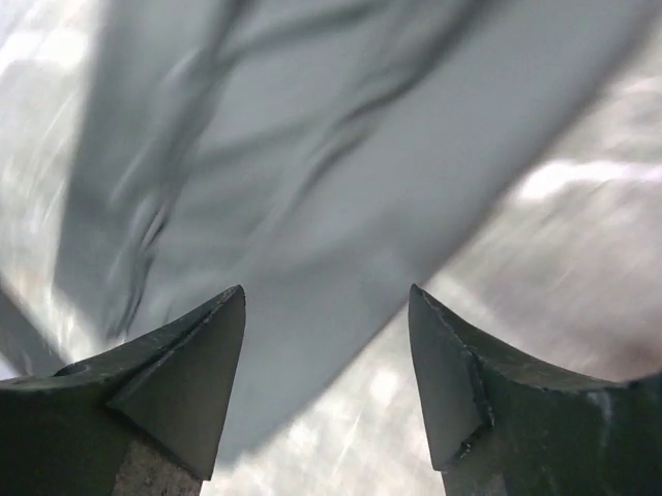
Input: What's the z-distance of the surface at (399, 177) from the camera? In cm, please.
Output: 19.5 centimetres.
Input: How far from the camera would you say the surface at (536, 205) is? In cm, please.
Output: 17.0 centimetres.
Input: If you measured from the camera, how much farther would the surface at (37, 51) be than the surface at (435, 197)? In cm, please.
Output: 10.5 centimetres.
Input: Between the surface at (209, 218) and the surface at (536, 205), how far is it? In cm, please.
Output: 19.1 centimetres.
Input: Does the camera see the surface at (209, 218) from a shorter distance than the surface at (482, 393)?
Output: Nope.
Input: Quick one: depth of the surface at (57, 101)? In cm, please.
Output: 30.2 centimetres.
Input: I want to know how far the surface at (482, 393) is from the surface at (435, 197). In cm, please.
Output: 12.8 centimetres.
